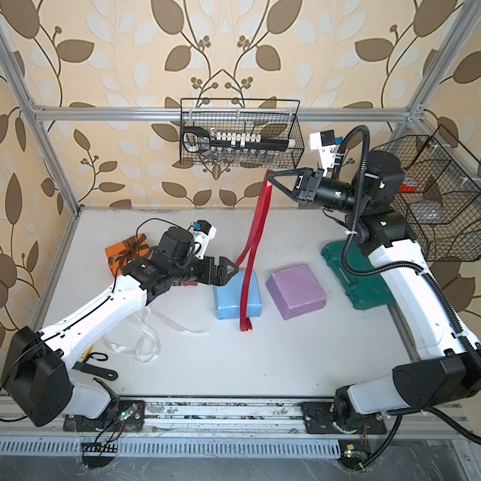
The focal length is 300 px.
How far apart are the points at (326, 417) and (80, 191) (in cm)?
113.2
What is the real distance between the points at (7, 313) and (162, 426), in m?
0.538
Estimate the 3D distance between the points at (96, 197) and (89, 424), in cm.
82.0
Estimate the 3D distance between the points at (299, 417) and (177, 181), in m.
0.862
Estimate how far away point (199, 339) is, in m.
0.888
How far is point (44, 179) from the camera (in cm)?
104.9
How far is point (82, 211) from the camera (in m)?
1.238
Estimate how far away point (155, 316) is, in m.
0.927
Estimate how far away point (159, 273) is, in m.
0.576
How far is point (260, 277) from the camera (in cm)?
100.9
